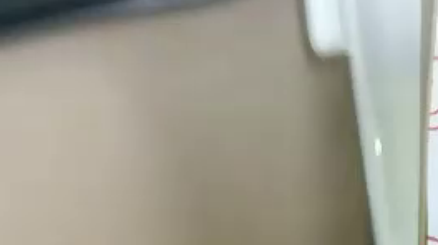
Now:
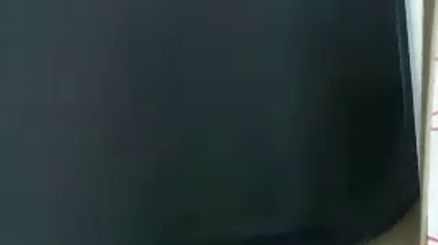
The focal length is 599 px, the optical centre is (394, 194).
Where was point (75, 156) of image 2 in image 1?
out of view
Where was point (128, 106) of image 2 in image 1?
out of view
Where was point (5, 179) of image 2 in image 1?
out of view
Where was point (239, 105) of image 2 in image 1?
out of view
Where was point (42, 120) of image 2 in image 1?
out of view
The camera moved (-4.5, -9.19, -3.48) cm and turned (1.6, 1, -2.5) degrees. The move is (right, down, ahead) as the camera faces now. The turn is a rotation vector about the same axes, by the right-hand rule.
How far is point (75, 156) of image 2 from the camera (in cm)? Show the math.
In image 1: out of view, so can't triangulate
Estimated depth: about 22.6 cm
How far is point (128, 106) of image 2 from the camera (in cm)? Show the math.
In image 1: out of view, so can't triangulate
Estimated depth: about 23.0 cm
